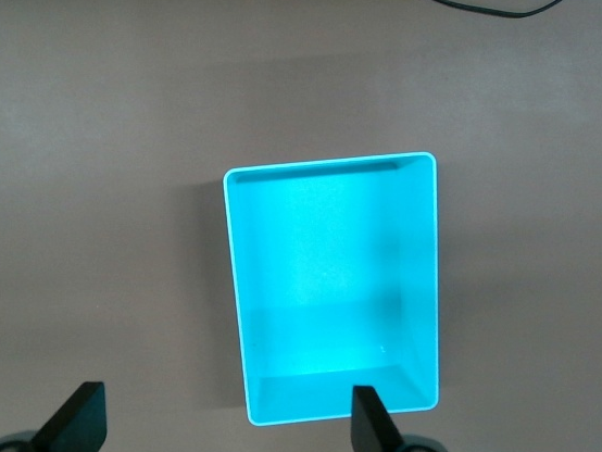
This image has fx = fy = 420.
Input: Tell me which way, left or right, the TCP should go for the teal bin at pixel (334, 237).
Output: Right.
Input: Compute the distance along the gripper's forward axis from the finger tips to the teal bin.
Output: 43.0 cm.
Input: tell me up or down in the wrist image to point at the teal bin
Output: Up.
